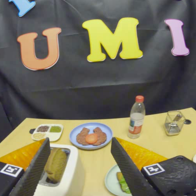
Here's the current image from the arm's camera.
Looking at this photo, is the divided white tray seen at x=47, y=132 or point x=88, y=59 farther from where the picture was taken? Farther: point x=88, y=59
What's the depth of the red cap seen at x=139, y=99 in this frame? 19.2 inches.
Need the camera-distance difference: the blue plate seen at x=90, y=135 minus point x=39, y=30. Roughly -3.5 inches.
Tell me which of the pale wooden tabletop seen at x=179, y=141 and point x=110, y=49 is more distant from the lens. That would be point x=110, y=49.
